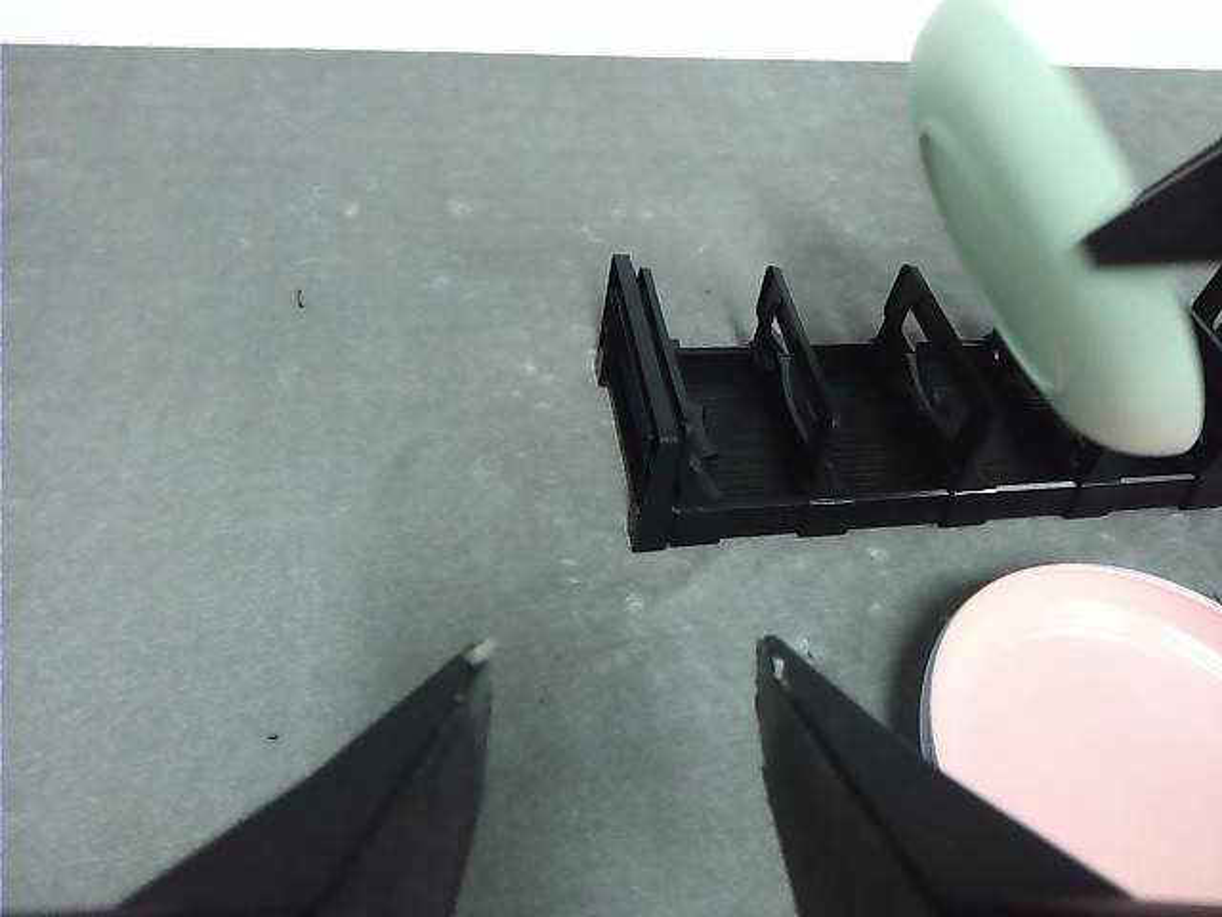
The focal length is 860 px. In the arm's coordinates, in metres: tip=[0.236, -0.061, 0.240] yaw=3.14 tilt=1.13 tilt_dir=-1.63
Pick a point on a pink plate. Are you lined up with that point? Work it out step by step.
Pink plate: at (1075, 677)
Spot straight below the gripper: below the image
Error right in the image ~ 0.222 m
Error up in the image ~ 0.133 m
Image right, in the arm's axes = (cos(yaw), sin(yaw)) = (cos(3.14), sin(3.14)) = (-1.000, 0.002)
Image up, in the arm's axes = (-sin(yaw), cos(yaw)) = (-0.002, -1.000)
Move = error right * image right + error up * image up = 0.222 * (-1.000, 0.002) + 0.133 * (-0.002, -1.000) = (-0.222, -0.133) m
Target = tip + move = (0.236, -0.061) + (-0.222, -0.133) = (0.014, -0.194) m
Distance to move = sqrt((-0.222)**2 + (-0.133)**2) = 0.259 m
Lined up (within 0.02 m)? 0.259 >= 0.02, so no
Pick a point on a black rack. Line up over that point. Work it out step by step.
Black rack: at (778, 434)
Spot straight below the gripper: below the image
Error right in the image ~ 0.101 m
Error up in the image ~ 0.258 m
Image right, in the arm's axes = (cos(yaw), sin(yaw)) = (cos(3.14), sin(3.14)) = (-1.000, 0.002)
Image up, in the arm's axes = (-sin(yaw), cos(yaw)) = (-0.002, -1.000)
Move = error right * image right + error up * image up = 0.101 * (-1.000, 0.002) + 0.258 * (-0.002, -1.000) = (-0.102, -0.258) m
Target = tip + move = (0.236, -0.061) + (-0.102, -0.258) = (0.134, -0.319) m
Distance to move = sqrt((-0.102)**2 + (-0.258)**2) = 0.277 m
Lined up already (within 0.02 m)? 0.277 >= 0.02, so no
